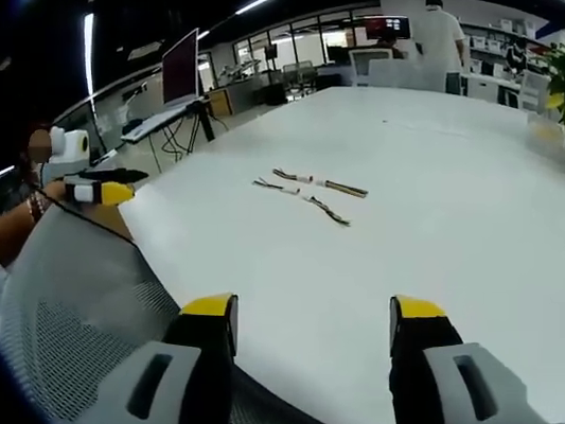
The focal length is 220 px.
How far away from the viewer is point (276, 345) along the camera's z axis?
17.0 cm

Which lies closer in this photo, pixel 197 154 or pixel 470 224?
pixel 470 224

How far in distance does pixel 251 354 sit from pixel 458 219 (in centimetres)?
27.3

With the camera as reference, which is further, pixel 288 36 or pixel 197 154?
pixel 288 36

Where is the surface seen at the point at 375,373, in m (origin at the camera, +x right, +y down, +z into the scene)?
(0.066, 0.126, 0.127)

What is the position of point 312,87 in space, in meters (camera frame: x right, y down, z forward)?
(0.628, -2.881, 4.574)

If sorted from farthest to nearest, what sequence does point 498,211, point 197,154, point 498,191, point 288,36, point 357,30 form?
point 288,36
point 357,30
point 197,154
point 498,191
point 498,211

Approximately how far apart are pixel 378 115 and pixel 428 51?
2.140 meters

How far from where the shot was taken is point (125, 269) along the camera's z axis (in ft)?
0.896

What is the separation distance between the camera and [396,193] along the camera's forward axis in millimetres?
283

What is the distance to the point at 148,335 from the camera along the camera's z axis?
0.622ft

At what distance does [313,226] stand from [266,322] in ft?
0.435

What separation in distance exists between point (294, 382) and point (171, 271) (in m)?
0.210

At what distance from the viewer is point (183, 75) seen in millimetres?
610

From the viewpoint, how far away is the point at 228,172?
46.7 cm

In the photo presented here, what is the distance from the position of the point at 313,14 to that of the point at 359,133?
19.873 ft

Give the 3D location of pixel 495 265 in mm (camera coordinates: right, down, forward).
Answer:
(219, 62, 149)

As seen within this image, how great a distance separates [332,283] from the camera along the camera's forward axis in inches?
8.09

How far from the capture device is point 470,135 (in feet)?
1.223

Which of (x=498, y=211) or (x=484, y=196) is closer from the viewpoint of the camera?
(x=498, y=211)

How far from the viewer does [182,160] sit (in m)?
0.628

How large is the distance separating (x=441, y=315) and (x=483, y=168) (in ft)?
1.213

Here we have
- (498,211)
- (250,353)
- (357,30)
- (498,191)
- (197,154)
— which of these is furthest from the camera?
(357,30)
